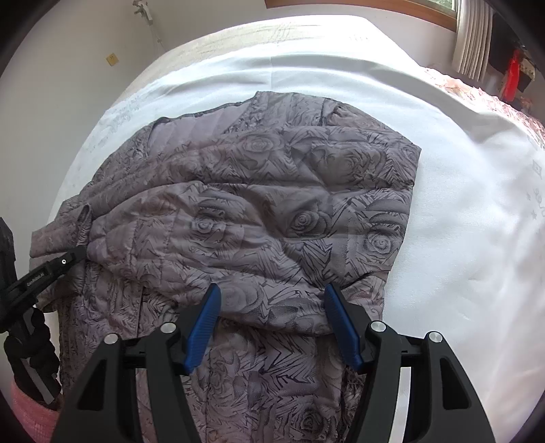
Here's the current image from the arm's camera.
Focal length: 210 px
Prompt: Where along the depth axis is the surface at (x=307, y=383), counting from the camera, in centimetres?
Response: Roughly 10.0 centimetres from the viewpoint.

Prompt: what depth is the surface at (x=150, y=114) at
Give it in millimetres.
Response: Its depth is about 294 millimetres.

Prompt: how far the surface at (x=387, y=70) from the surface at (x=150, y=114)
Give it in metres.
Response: It's about 0.399 metres.

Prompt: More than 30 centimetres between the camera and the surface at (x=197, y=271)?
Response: No

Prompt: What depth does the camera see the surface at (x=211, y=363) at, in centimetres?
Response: Its depth is about 11.6 centimetres.

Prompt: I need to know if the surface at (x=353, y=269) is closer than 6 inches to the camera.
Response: Yes

